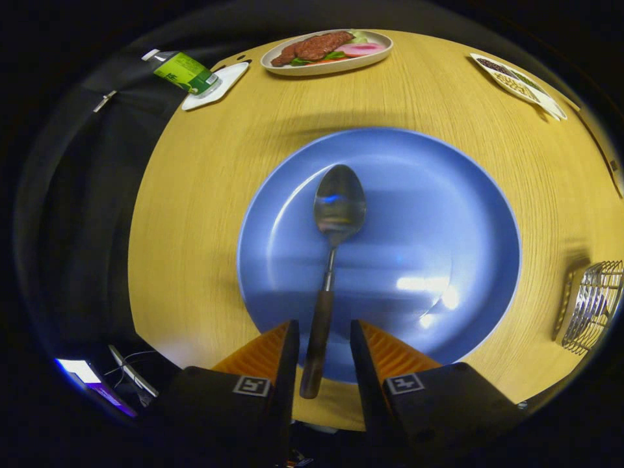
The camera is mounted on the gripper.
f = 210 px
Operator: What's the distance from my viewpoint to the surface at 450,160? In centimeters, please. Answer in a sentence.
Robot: That's 12.2 cm.
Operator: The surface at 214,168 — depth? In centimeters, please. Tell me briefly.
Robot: Estimated at 22.3 cm.
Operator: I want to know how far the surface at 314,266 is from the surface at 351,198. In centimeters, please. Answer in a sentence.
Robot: I'd say 6.3 cm.
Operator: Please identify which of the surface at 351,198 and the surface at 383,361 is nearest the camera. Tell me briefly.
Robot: Should be the surface at 383,361.
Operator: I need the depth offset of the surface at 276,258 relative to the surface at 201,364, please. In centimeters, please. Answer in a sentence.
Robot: That's about -3.5 cm.
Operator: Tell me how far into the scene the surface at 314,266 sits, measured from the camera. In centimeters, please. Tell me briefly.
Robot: About 15.6 cm from the camera.
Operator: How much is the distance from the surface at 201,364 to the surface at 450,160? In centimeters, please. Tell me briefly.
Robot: About 35.9 cm apart.
